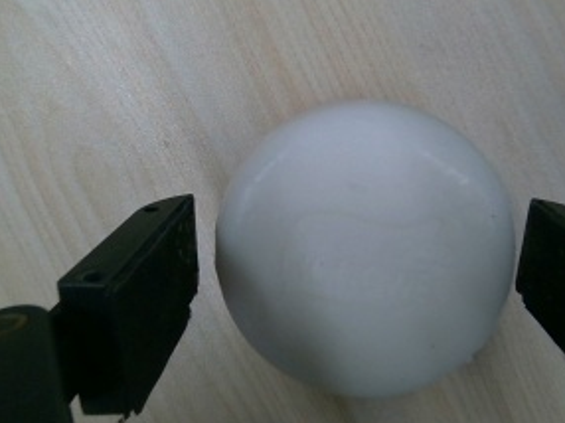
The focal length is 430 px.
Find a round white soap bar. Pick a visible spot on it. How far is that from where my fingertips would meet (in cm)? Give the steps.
Where the fingertips would meet: at (349, 212), depth ≈ 11.2 cm
Round white soap bar: at (366, 232), depth ≈ 8.9 cm
Ahead = object depth - fingertip depth = 8.9 - 11.2 = -2.3 cm
Right of the fingertips ≈ 0.2 cm
Down from the fingertips ≈ 0.3 cm
Total distance = sqrt(ahead^2 + right^2 + down^2) = sqrt((-2.3)^2 + 0.2^2 + 0.3^2) = 2.3 cm
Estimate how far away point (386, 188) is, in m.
0.088
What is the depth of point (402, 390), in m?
0.093
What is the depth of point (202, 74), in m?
0.120
